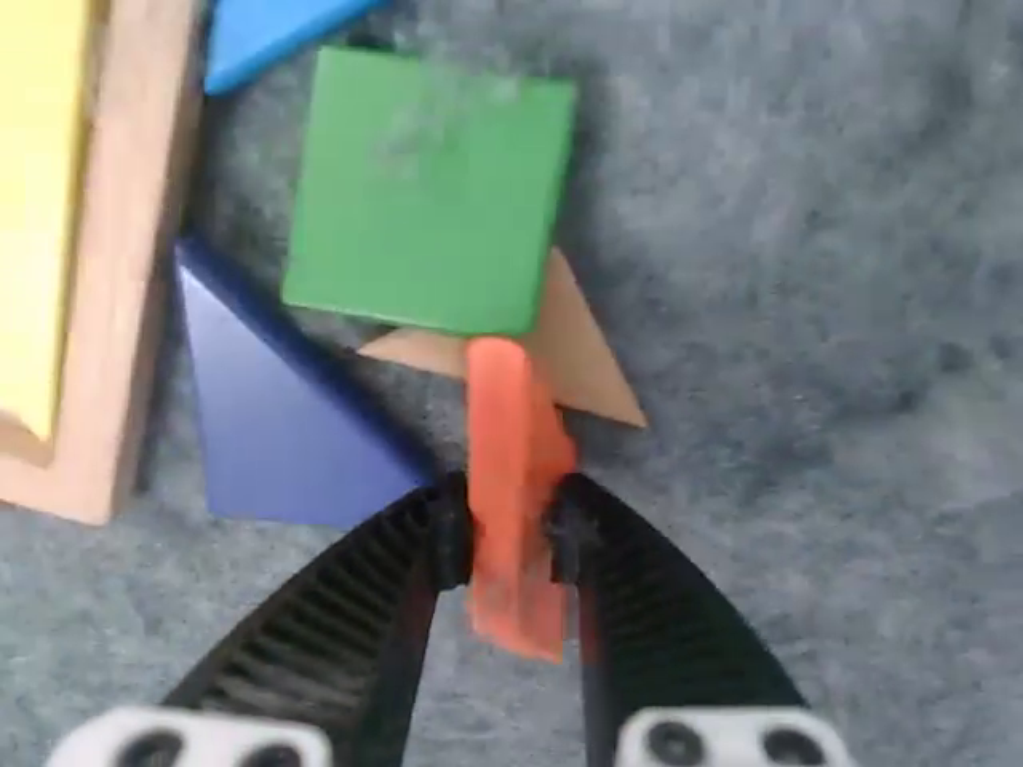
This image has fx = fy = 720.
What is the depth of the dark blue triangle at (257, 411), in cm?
11.8
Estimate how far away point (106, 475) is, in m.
0.119
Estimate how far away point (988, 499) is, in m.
0.127
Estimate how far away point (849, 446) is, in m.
0.124
